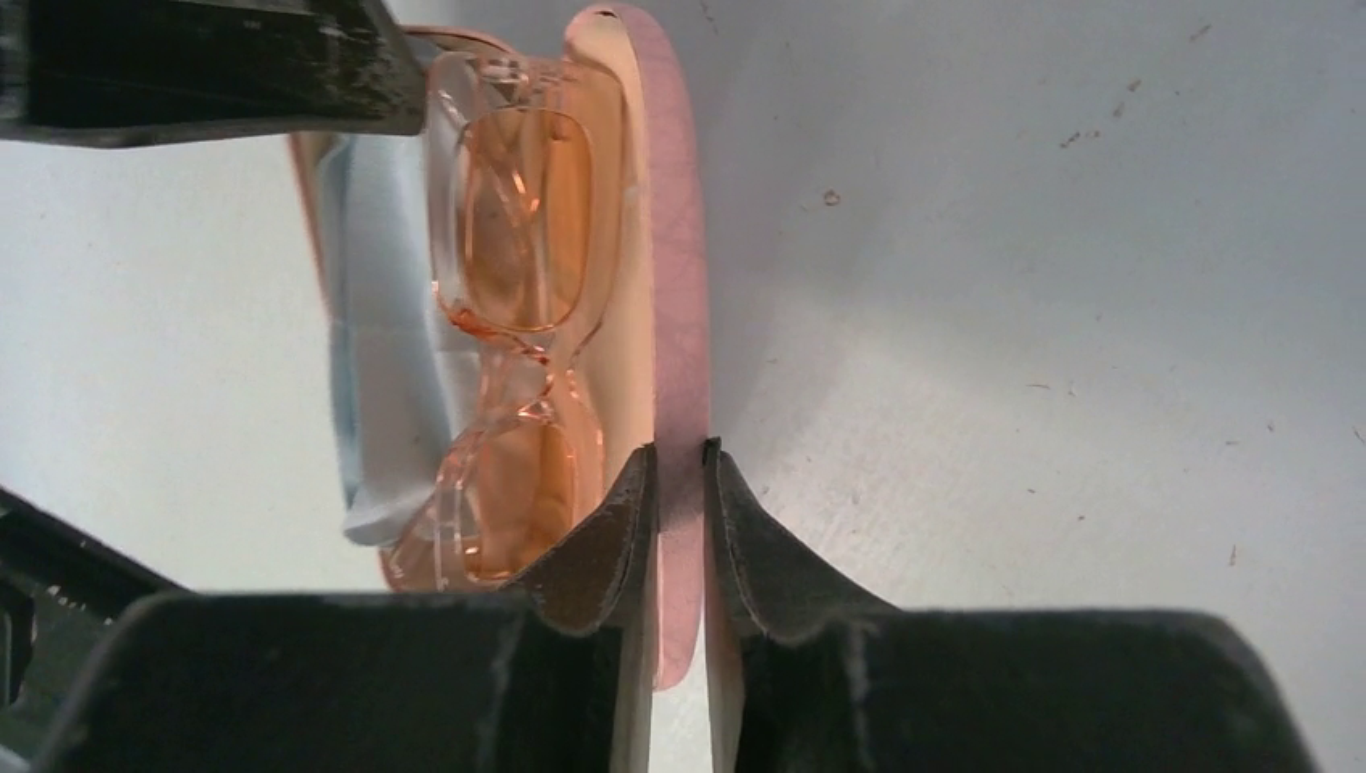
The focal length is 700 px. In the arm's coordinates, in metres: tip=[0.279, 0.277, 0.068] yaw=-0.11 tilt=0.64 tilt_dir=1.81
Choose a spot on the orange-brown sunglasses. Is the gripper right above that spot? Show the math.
Orange-brown sunglasses: at (511, 308)
Going straight down, the gripper lands at: (731, 389)
Offset right in the picture ≈ -0.047 m
Offset up in the picture ≈ 0.028 m
Picture right, in the arm's axes = (cos(yaw), sin(yaw)) = (cos(-0.11), sin(-0.11)) = (0.994, -0.110)
Picture up, in the arm's axes = (-sin(yaw), cos(yaw)) = (0.110, 0.994)
Move = offset right × picture right + offset up × picture up = -0.047 × (0.994, -0.110) + 0.028 × (0.110, 0.994) = (-0.044, 0.033) m
New position = tip + move = (0.279, 0.277) + (-0.044, 0.033) = (0.235, 0.310) m
Distance to move = √((-0.044)² + 0.033²) = 0.055 m
Lined up (within 0.02 m)? 0.055 ≥ 0.02, so no
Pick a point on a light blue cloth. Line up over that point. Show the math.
Light blue cloth: at (377, 322)
Going straight down, the gripper lands at: (731, 389)
Offset right in the picture ≈ -0.073 m
Offset up in the picture ≈ 0.026 m
Picture right, in the arm's axes = (cos(yaw), sin(yaw)) = (cos(-0.11), sin(-0.11)) = (0.994, -0.110)
Picture up, in the arm's axes = (-sin(yaw), cos(yaw)) = (0.110, 0.994)
Move = offset right × picture right + offset up × picture up = -0.073 × (0.994, -0.110) + 0.026 × (0.110, 0.994) = (-0.070, 0.034) m
New position = tip + move = (0.279, 0.277) + (-0.070, 0.034) = (0.209, 0.311) m
Distance to move = √((-0.070)² + 0.034²) = 0.078 m
Lined up before the move (within 0.02 m)? 0.078 ≥ 0.02, so no
